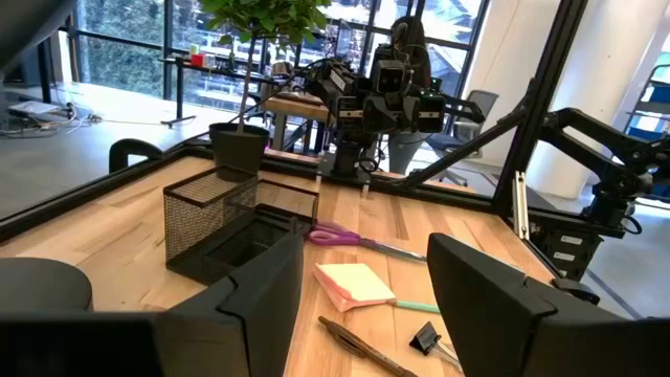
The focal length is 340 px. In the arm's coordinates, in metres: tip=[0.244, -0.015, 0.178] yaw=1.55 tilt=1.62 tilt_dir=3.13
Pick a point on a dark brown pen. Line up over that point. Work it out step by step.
Dark brown pen: pixel (348, 339)
Where the gripper would land: below the image
Gap right in the image ≈ 0.035 m
Gap up in the image ≈ 0.172 m
Image right, in the arm's axes = (cos(yaw), sin(yaw)) = (cos(1.55), sin(1.55)) = (0.021, 1.000)
Image up, in the arm's axes = (-sin(yaw), cos(yaw)) = (-1.000, 0.021)
Move = gap right × image right + gap up × image up = 0.035 × (0.021, 1.000) + 0.172 × (-1.000, 0.021) = (-0.171, 0.039) m
New position = tip + move = (0.244, -0.015) + (-0.171, 0.039) = (0.073, 0.024) m
Distance to move = √((-0.171)² + 0.039²) = 0.175 m
Lined up already (within 0.02 m)? 0.175 ≥ 0.02, so no
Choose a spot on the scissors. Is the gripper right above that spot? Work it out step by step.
Scissors: pixel (329, 235)
Where the gripper would land: below the image
Gap right in the image ≈ 0.008 m
Gap up in the image ≈ 0.374 m
Image right, in the arm's axes = (cos(yaw), sin(yaw)) = (cos(1.55), sin(1.55)) = (0.021, 1.000)
Image up, in the arm's axes = (-sin(yaw), cos(yaw)) = (-1.000, 0.021)
Move = gap right × image right + gap up × image up = 0.008 × (0.021, 1.000) + 0.374 × (-1.000, 0.021) = (-0.374, 0.016) m
New position = tip + move = (0.244, -0.015) + (-0.374, 0.016) = (-0.130, 0.001) m
Distance to move = √((-0.374)² + 0.016²) = 0.374 m
Lined up (within 0.02 m)? 0.374 ≥ 0.02, so no
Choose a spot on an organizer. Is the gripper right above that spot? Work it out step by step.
Organizer: pixel (233, 213)
Where the gripper would land: below the image
Gap right in the image ≈ -0.113 m
Gap up in the image ≈ 0.276 m
Image right, in the arm's axes = (cos(yaw), sin(yaw)) = (cos(1.55), sin(1.55)) = (0.021, 1.000)
Image up, in the arm's axes = (-sin(yaw), cos(yaw)) = (-1.000, 0.021)
Move = gap right × image right + gap up × image up = -0.113 × (0.021, 1.000) + 0.276 × (-1.000, 0.021) = (-0.278, -0.107) m
New position = tip + move = (0.244, -0.015) + (-0.278, -0.107) = (-0.034, -0.122) m
Distance to move = √((-0.278)² + (-0.107)²) = 0.298 m
Lined up (within 0.02 m)? 0.298 ≥ 0.02, so no
